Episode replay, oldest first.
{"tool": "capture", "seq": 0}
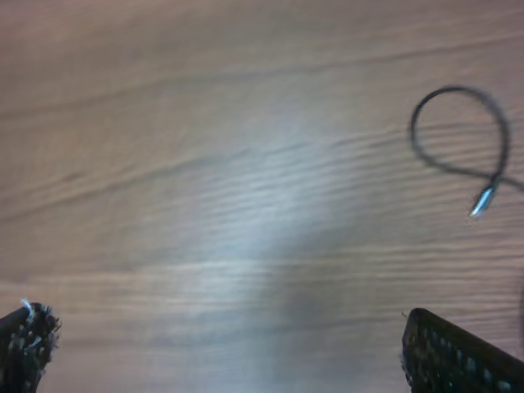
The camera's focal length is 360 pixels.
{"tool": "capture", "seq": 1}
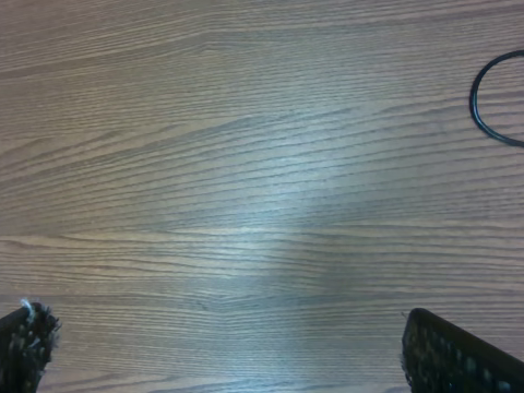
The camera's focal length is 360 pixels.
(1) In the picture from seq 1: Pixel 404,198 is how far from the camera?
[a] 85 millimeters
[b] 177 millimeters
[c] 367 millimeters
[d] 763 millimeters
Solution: c
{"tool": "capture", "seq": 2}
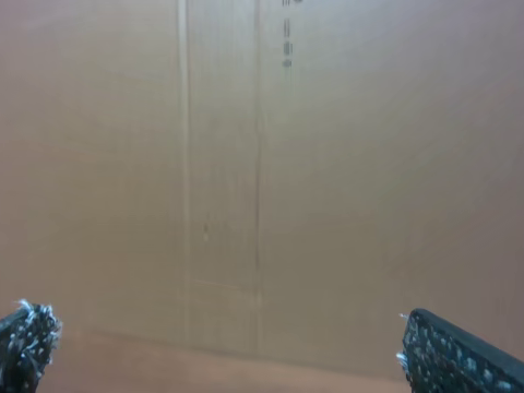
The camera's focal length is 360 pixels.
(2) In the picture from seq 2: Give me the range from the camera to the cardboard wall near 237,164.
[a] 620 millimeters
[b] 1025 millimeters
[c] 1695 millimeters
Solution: a
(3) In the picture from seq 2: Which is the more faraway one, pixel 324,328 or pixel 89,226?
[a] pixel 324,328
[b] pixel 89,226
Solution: b
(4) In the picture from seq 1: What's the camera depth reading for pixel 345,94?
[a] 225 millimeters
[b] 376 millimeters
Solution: b
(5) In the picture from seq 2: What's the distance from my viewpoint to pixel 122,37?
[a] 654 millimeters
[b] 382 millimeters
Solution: a
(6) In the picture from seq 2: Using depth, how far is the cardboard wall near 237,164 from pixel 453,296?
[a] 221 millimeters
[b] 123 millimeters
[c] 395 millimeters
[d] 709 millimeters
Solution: c
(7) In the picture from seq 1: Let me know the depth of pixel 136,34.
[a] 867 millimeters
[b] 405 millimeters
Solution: b
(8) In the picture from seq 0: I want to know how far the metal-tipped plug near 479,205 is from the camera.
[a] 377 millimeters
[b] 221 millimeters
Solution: a
